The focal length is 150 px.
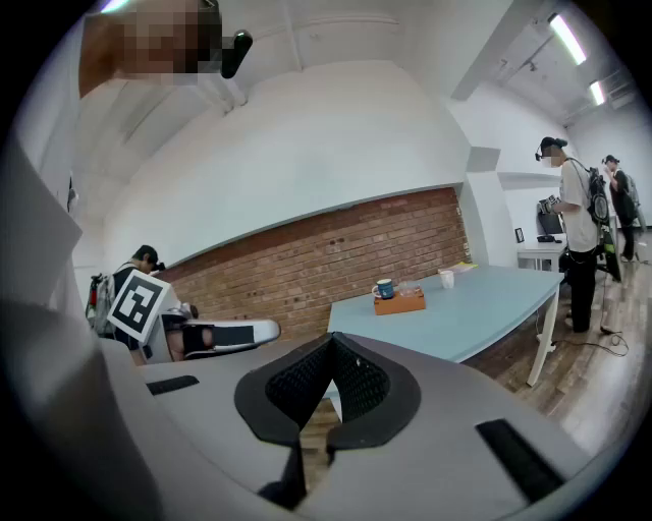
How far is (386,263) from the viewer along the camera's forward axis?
1.106 metres

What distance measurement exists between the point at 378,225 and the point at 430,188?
1.627ft

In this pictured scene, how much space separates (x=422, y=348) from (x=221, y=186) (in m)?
1.566

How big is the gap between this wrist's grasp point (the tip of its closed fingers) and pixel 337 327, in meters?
0.680

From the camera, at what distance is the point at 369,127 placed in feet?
3.048

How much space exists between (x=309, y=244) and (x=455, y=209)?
1245mm

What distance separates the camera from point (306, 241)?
1.129 m

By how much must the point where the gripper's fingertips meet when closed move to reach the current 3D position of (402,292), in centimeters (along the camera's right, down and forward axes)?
(35.4, 10.4, 61.4)

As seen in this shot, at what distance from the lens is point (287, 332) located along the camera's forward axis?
1.165 metres

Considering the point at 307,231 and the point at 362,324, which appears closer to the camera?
the point at 362,324

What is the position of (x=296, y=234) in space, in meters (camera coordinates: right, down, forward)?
(-0.268, -0.198, 1.130)

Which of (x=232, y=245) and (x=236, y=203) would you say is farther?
(x=232, y=245)

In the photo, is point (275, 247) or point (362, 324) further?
point (275, 247)

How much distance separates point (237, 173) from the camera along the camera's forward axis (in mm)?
990

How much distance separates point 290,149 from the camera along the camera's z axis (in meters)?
0.964

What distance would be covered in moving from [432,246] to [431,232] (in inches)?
4.40

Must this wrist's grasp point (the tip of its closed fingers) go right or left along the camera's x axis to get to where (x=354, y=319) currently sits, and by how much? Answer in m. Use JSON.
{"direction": "right", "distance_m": 0.117}

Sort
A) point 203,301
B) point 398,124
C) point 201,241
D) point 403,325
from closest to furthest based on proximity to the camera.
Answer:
point 403,325 < point 398,124 < point 201,241 < point 203,301

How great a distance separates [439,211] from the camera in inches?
41.99

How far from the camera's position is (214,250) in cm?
117.1

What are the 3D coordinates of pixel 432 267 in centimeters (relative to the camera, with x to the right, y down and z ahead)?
(77.7, 4.8, 108.8)

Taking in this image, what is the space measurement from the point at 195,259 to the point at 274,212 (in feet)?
3.249

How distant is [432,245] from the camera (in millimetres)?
1082

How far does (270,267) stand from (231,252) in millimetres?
383

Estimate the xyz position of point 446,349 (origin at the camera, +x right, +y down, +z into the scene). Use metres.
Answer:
(0.336, 0.262, 0.358)

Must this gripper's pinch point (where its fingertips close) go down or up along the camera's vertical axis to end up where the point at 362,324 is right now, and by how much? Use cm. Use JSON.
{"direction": "down", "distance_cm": 24.7}

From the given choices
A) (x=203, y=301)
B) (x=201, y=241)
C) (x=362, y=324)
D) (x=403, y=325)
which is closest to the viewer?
(x=403, y=325)
